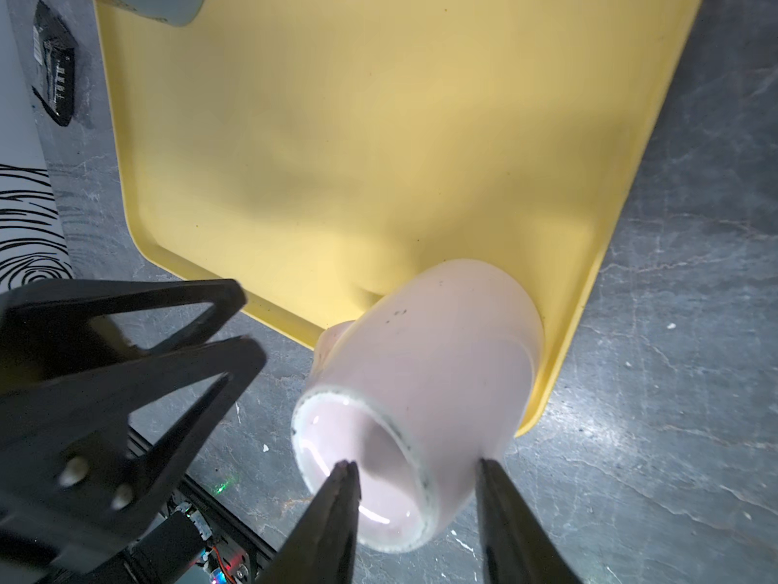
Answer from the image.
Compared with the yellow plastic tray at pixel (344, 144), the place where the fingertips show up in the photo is lower.
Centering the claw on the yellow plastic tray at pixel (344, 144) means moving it 39 mm to the left and 73 mm up.
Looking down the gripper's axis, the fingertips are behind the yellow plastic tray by 143 mm.
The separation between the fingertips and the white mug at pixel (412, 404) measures 23 mm.
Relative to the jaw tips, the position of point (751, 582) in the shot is lower.
